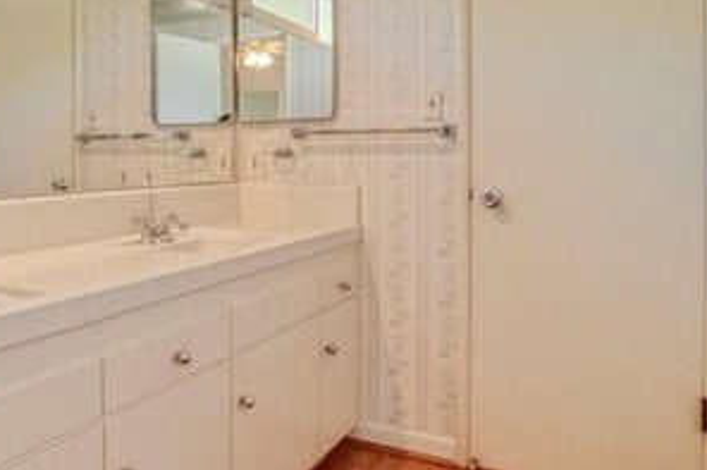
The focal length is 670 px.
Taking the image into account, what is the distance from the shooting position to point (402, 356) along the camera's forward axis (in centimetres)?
266

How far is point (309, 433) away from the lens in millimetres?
2255

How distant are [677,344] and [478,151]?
2.69ft

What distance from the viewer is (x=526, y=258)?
2.48 meters

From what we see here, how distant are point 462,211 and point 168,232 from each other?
103cm

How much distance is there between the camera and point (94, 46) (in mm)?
2024

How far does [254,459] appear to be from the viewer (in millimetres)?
1891

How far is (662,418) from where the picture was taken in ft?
7.97

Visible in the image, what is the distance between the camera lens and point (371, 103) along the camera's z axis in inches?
101

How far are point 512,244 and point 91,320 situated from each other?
1.61 metres

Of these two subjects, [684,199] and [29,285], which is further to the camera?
[684,199]

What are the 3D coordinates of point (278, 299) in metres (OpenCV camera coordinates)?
(-0.23, 0.18, 2.00)

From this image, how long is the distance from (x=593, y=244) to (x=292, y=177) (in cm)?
106

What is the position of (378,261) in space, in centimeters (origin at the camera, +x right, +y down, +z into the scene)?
(7, 9, 263)

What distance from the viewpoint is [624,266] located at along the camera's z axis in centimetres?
240

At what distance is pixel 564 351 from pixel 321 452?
0.87 metres

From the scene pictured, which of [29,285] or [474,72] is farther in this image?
[474,72]

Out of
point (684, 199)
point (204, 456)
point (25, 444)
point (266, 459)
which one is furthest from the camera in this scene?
point (684, 199)

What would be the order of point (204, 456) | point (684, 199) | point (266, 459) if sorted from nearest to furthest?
point (204, 456)
point (266, 459)
point (684, 199)

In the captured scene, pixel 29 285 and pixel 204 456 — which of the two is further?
pixel 204 456

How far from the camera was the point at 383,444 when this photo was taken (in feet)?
8.88

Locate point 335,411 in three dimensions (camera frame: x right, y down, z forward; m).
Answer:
(-0.09, 0.60, 2.46)

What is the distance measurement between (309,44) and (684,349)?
1591mm
